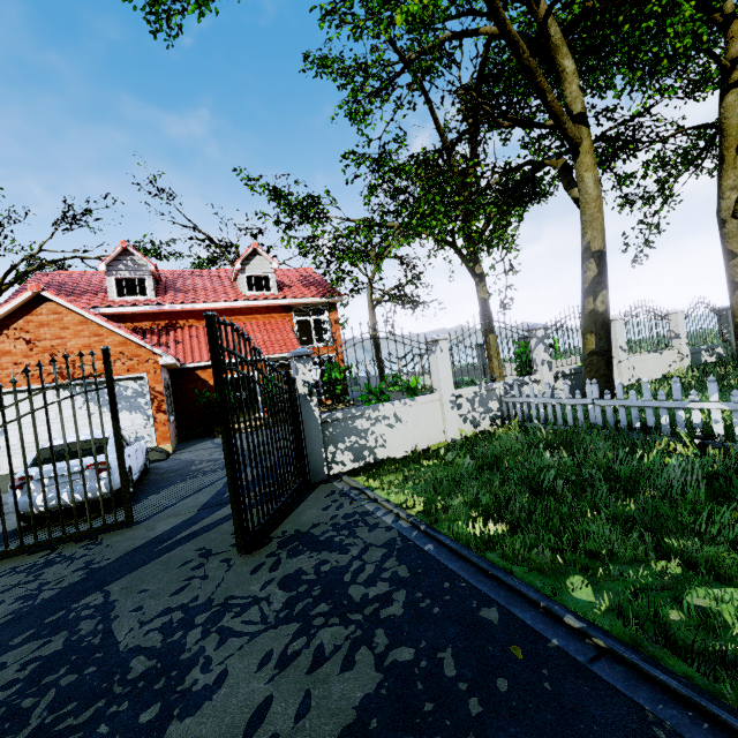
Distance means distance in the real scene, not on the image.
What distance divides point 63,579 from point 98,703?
2.69 metres

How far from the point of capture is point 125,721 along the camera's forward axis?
2.40 metres

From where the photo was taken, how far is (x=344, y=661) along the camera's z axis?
265 cm

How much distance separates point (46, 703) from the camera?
103 inches

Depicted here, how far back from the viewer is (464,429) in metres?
8.86

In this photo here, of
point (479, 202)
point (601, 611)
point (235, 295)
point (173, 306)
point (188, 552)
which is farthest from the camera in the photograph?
point (235, 295)

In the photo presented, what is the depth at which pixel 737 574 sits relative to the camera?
2924 millimetres

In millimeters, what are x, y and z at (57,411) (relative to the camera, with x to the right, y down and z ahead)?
(-9926, 1339, 11742)

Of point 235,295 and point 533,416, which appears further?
point 235,295

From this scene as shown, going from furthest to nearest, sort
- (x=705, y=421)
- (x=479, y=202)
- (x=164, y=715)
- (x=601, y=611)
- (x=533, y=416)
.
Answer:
(x=479, y=202) > (x=533, y=416) > (x=705, y=421) > (x=601, y=611) > (x=164, y=715)

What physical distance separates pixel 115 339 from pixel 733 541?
15070mm

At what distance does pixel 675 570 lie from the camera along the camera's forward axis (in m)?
3.01

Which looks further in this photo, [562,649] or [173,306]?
[173,306]

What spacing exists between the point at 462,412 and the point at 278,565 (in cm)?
587

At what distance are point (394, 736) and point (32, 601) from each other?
4.39 m

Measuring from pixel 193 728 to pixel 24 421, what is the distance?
13222 mm

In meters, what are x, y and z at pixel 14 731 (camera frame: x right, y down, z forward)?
(-2.33, 2.39, 2.43)

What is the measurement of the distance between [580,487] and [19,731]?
5527 mm

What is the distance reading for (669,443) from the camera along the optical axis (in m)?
6.01

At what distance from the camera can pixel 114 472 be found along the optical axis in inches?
277

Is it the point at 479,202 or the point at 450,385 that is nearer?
the point at 450,385

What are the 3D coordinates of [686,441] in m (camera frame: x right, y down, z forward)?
(4.75, 1.08, 5.51)

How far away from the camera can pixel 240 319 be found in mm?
19781
